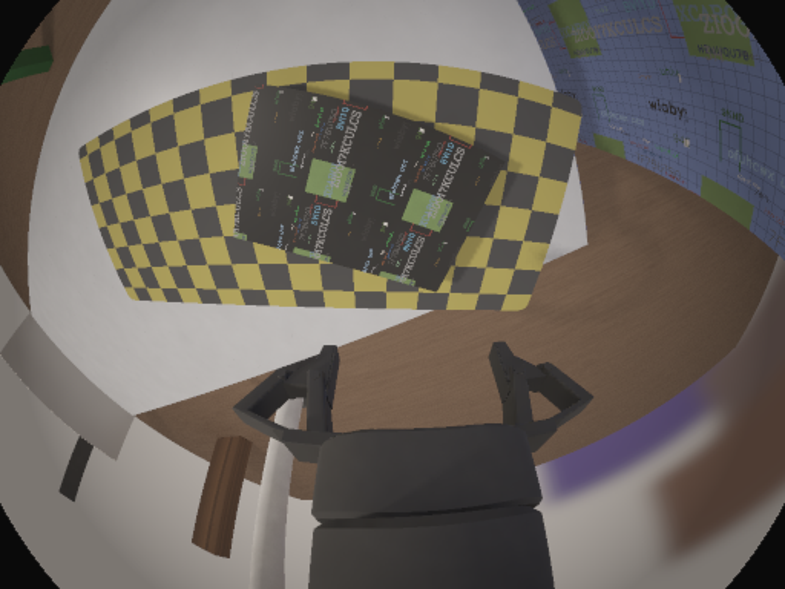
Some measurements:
- depth reading for the book seen at (358, 186): 9.1 inches
- L/R of the book seen at (358, 186) w.r.t. gripper: left
- remaining stroke from the jaw tips to the point at (414, 180): 6.2 inches
- the point at (229, 207) distance along gripper axis: 7.3 inches
